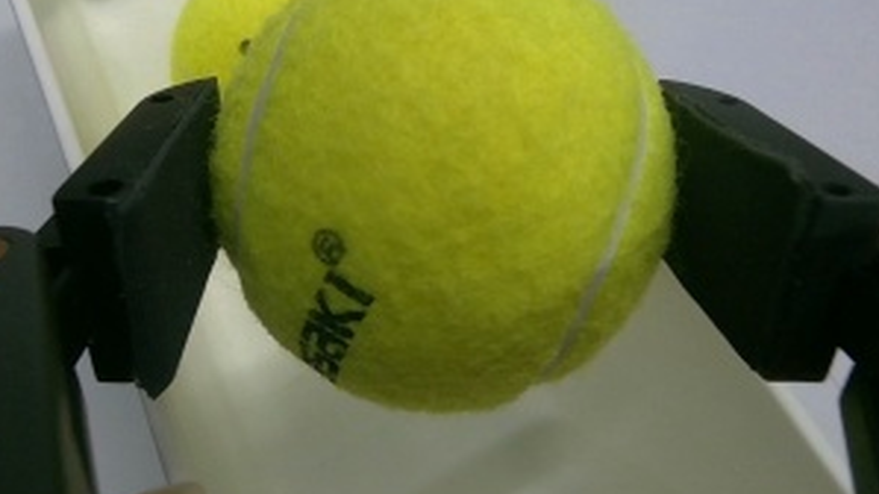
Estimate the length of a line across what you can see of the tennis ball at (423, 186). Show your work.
True size ≈ 5.3 cm
Edges: (242, 277), (650, 73)
Apparent size = √((650 − 242)² + (277 − 73)²) = 456 px
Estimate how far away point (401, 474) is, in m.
0.187
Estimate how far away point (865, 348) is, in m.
0.073
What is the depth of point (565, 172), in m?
0.063
